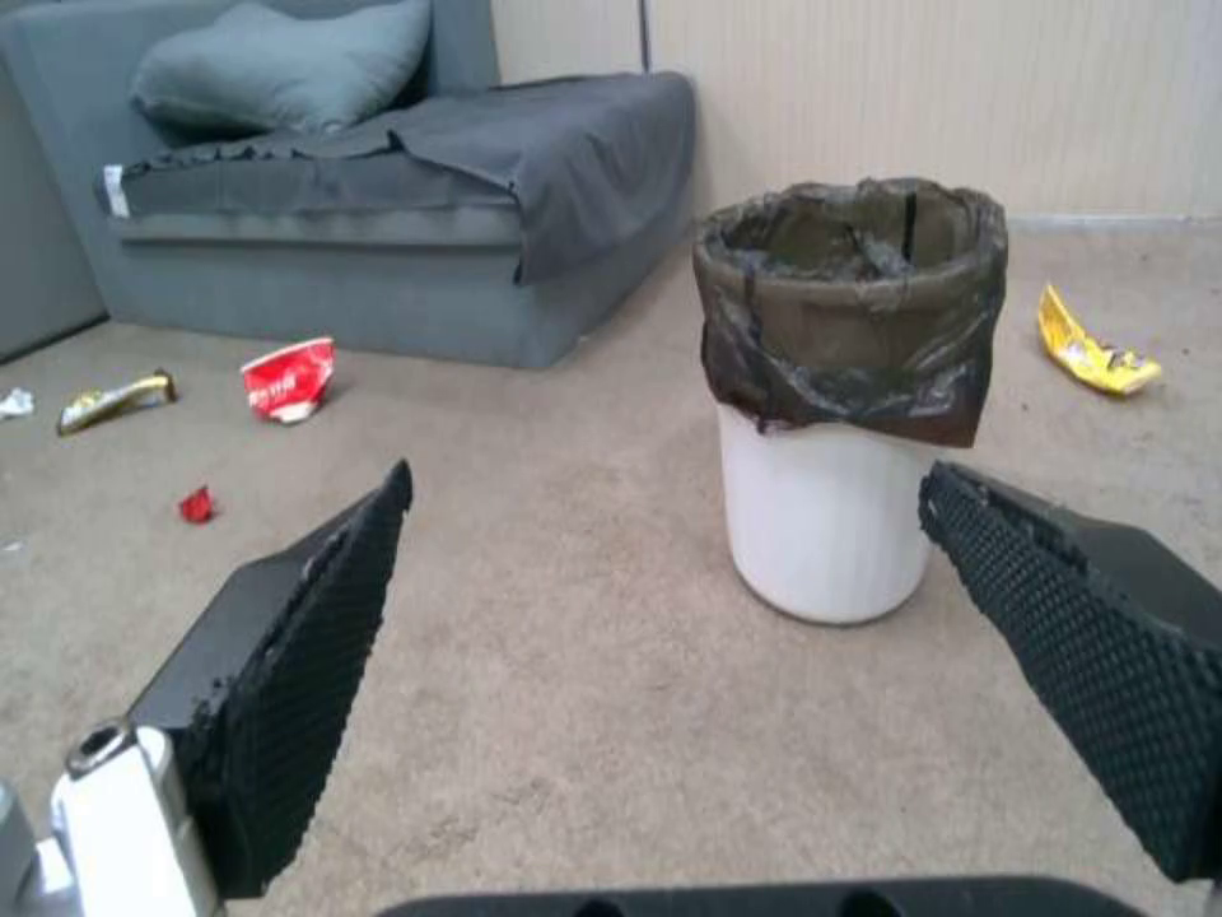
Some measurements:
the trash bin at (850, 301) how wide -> 0.23 m.
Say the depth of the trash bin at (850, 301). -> 0.48 m.
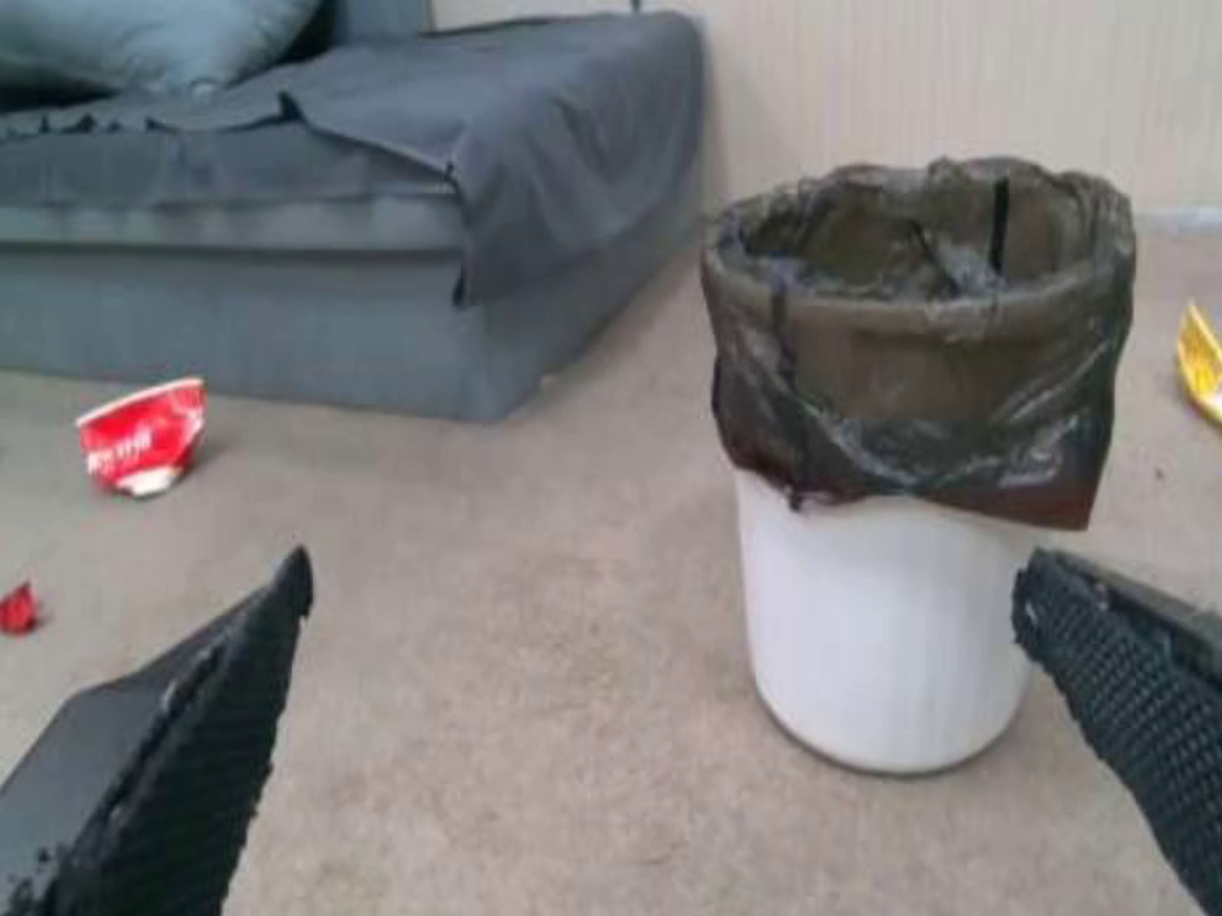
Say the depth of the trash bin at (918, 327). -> 0.48 m.
